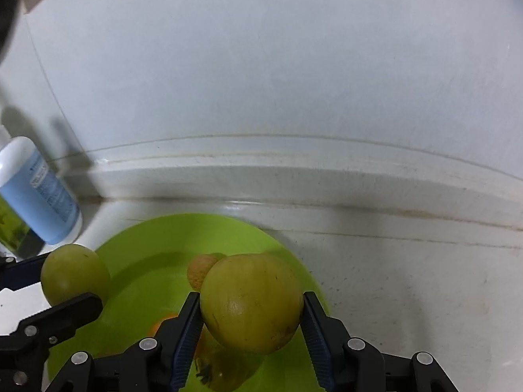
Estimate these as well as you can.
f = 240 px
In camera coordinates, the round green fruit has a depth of 96 mm.
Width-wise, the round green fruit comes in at 46 mm.
